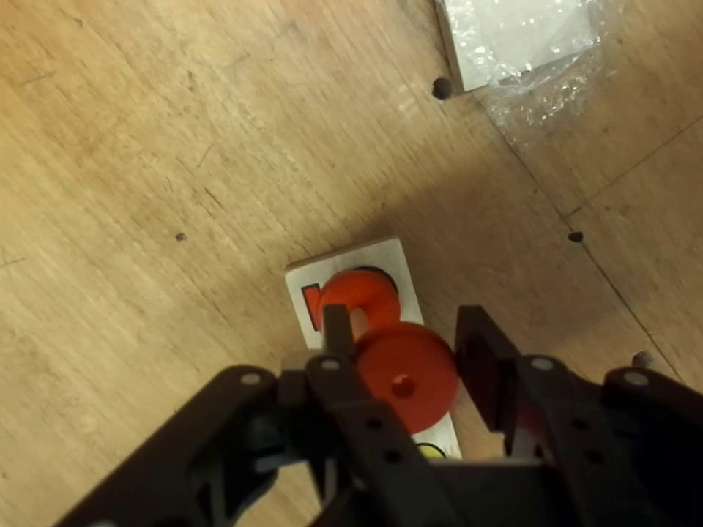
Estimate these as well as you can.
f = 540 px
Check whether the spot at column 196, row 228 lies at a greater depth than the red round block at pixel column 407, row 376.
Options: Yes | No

Yes

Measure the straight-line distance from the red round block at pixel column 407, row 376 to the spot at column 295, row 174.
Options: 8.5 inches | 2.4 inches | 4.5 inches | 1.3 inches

4.5 inches

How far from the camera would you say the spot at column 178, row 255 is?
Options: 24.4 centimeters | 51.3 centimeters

24.4 centimeters

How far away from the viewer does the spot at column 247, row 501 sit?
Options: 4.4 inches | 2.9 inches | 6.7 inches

4.4 inches

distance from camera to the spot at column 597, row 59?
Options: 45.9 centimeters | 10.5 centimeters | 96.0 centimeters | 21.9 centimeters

21.9 centimeters

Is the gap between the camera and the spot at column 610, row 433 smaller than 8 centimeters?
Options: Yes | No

No

